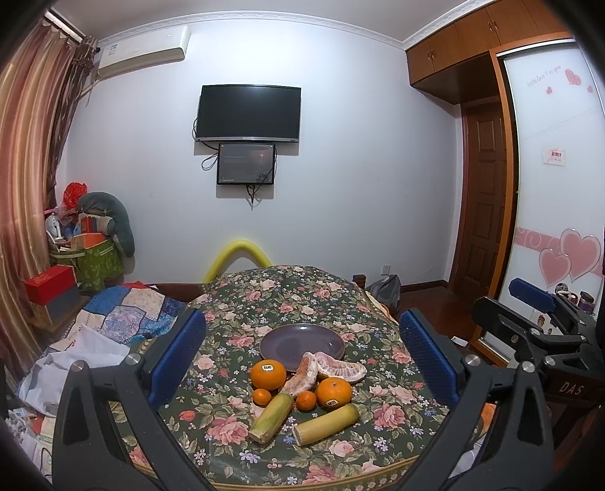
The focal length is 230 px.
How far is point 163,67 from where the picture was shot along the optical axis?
1191 mm

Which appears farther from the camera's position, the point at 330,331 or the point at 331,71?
the point at 331,71

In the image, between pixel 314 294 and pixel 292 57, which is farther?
pixel 292 57

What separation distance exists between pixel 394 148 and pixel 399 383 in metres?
1.867

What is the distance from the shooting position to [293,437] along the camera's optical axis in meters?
0.260

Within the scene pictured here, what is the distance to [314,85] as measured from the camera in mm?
1512

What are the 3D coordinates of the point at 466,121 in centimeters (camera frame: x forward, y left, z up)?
(171.3, -169.5, 126.7)

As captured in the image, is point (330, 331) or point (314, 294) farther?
point (314, 294)

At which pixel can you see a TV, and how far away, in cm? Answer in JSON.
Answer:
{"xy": [249, 113], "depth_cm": 140.3}

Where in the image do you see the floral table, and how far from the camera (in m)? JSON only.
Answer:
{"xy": [264, 295], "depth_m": 0.786}

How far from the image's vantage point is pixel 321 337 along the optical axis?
54.3 cm

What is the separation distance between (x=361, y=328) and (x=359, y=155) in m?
1.479

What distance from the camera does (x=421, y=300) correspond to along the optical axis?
2026 millimetres

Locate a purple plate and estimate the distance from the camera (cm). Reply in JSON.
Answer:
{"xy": [302, 335], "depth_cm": 55.2}

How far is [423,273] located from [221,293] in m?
2.069

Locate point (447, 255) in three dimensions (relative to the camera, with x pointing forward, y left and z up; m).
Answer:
(2.205, -1.581, -0.131)

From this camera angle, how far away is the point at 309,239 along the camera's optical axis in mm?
1789

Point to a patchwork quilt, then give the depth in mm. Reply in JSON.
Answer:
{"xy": [125, 313], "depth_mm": 761}

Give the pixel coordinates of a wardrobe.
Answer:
[556, 188]

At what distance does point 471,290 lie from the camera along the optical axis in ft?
6.051

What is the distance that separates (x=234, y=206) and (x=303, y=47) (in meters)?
1.455

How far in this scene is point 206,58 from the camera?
4.141 ft
